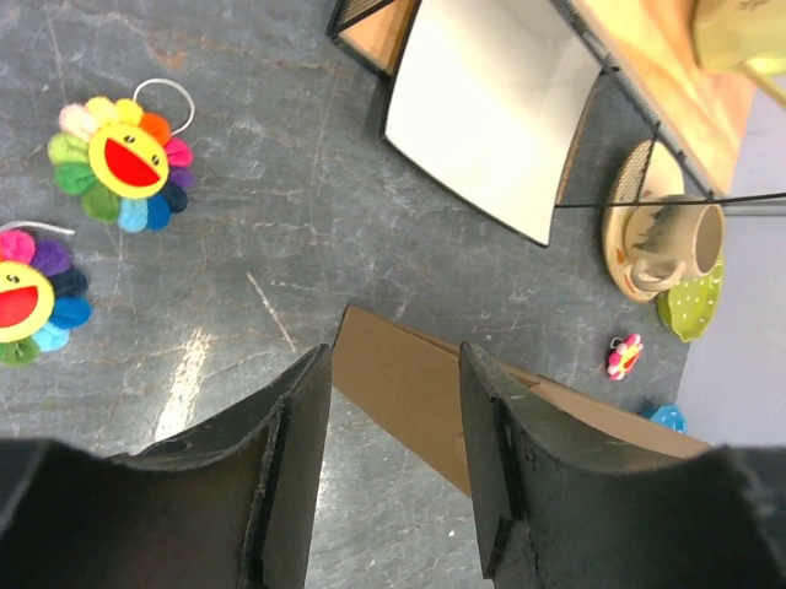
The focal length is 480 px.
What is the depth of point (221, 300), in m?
0.317
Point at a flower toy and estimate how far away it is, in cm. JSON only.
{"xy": [626, 350], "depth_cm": 62.0}
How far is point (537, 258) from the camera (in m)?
0.517
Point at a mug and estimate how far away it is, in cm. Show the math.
Position in the image: (672, 239)
Endpoints: (627, 256), (723, 225)
Span in pixels = sqrt((723 - 627)^2 + (256 - 225)^2) = 101 px
True span ≈ 11.4 cm
Distance = focal length * true span / span in pixels = 480 * 11.4 / 101 = 54.2 cm
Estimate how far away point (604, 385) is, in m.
0.641
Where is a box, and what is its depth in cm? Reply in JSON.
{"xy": [397, 371], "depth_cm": 30.7}
